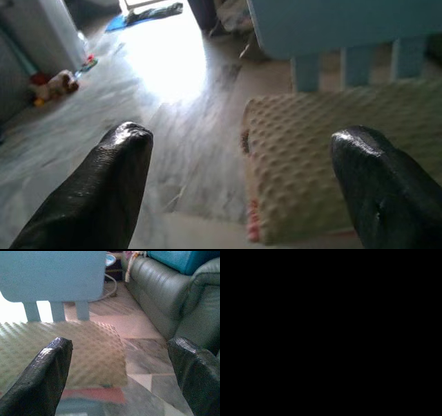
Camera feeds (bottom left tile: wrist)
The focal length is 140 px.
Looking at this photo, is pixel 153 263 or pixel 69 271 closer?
pixel 69 271

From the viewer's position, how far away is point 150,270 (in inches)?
39.04

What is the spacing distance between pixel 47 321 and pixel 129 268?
1041mm

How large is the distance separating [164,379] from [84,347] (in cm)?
59.2

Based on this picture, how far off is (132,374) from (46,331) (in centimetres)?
55.2

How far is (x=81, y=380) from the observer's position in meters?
0.331

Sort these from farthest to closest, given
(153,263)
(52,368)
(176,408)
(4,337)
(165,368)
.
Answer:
(153,263) > (165,368) > (176,408) > (4,337) > (52,368)

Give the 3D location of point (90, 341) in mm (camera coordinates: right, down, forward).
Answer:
(-55, 24, 410)

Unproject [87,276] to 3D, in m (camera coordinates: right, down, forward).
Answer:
(-0.073, -0.189, 0.475)

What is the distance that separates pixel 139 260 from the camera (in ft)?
3.894

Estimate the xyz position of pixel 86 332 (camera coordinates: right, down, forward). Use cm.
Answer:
(-7.3, -0.1, 44.6)

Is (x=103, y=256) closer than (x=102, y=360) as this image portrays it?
No

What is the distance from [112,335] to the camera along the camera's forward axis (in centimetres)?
45.7

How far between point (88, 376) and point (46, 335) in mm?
188

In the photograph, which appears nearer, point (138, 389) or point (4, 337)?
point (4, 337)

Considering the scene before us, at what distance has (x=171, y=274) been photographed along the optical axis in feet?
2.662

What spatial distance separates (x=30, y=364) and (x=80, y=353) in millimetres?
310

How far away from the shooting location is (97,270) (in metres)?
0.469

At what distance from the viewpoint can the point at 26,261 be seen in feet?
1.451

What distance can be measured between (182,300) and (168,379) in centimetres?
43.0

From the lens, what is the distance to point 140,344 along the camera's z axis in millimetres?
992

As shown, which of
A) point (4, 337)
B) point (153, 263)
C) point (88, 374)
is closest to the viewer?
point (88, 374)

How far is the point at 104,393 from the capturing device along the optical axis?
35.7cm
